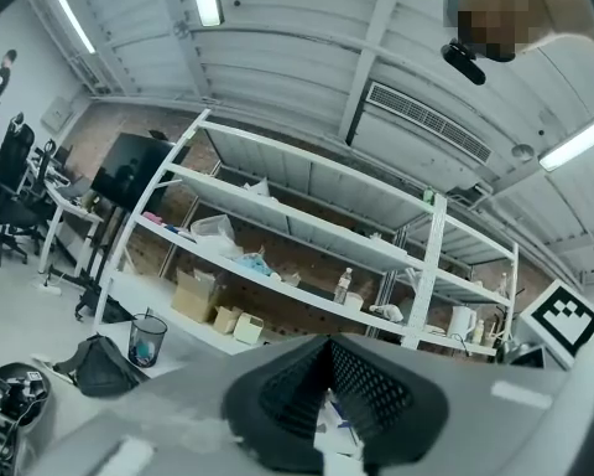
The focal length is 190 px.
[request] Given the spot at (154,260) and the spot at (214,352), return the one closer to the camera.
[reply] The spot at (214,352) is closer.
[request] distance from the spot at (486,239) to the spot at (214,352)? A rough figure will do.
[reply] Around 237cm.
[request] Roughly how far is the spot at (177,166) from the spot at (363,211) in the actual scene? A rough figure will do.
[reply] Best guess: 149cm.
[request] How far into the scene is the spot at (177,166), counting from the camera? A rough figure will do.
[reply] Depth: 115cm.
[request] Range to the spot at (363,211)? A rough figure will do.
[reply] Its depth is about 158cm.
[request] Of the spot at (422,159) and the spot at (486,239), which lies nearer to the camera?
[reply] Closer: the spot at (486,239)
